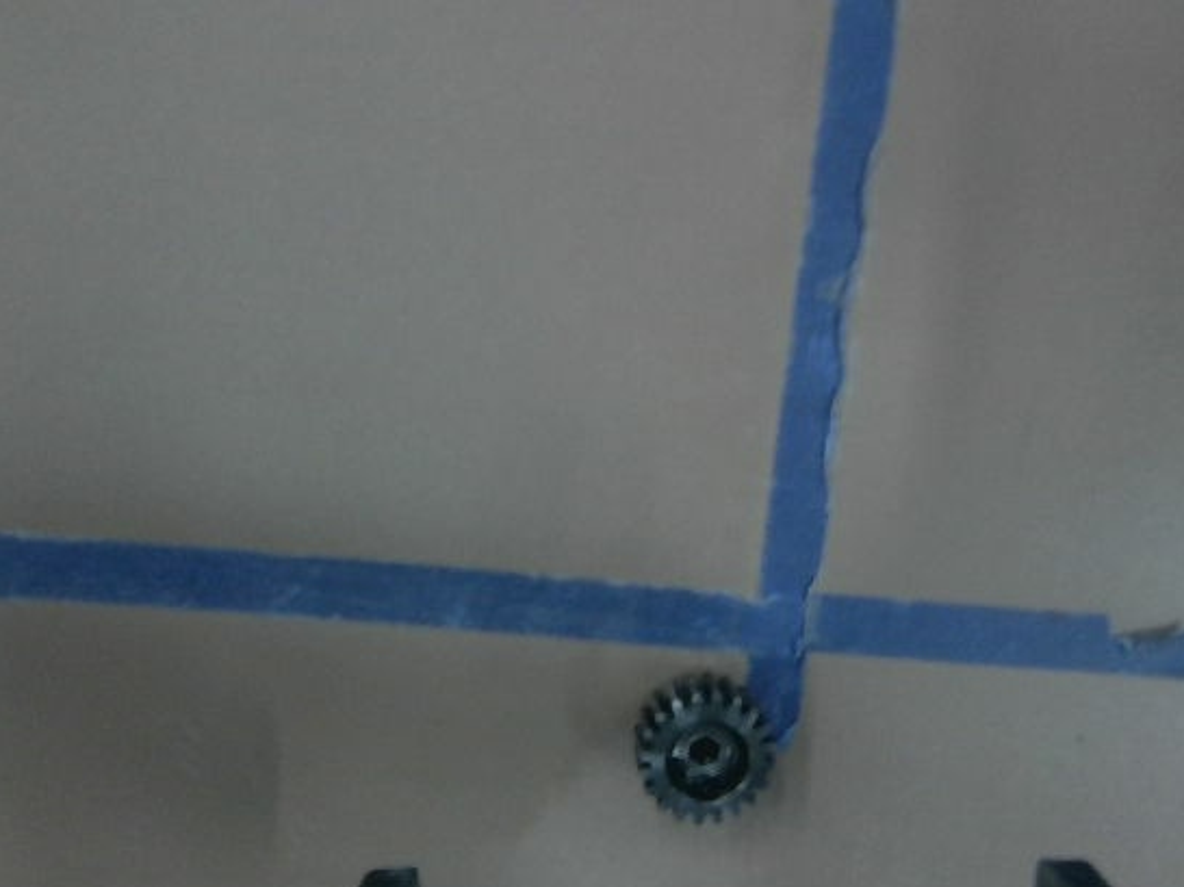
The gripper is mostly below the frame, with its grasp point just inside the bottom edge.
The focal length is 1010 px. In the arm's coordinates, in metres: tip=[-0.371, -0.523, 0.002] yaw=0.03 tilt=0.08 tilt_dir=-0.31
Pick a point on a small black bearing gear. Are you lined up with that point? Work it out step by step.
Small black bearing gear: pixel (708, 742)
Spot straight below the gripper: (712, 855)
Error right in the image ≈ -0.001 m
Error up in the image ≈ 0.022 m
Image right, in the arm's axes = (cos(yaw), sin(yaw)) = (cos(0.03), sin(0.03)) = (1.000, 0.030)
Image up, in the arm's axes = (-sin(yaw), cos(yaw)) = (-0.030, 1.000)
Move = error right · image right + error up · image up = -0.001 · (1.000, 0.030) + 0.022 · (-0.030, 1.000) = (-0.002, 0.022) m
Goal = tip + move = (-0.371, -0.523) + (-0.002, 0.022) = (-0.373, -0.501) m
Distance to move = √((-0.002)² + 0.022²) = 0.022 m
Lined up (within 0.02 m)? 0.022 ≥ 0.02, so no
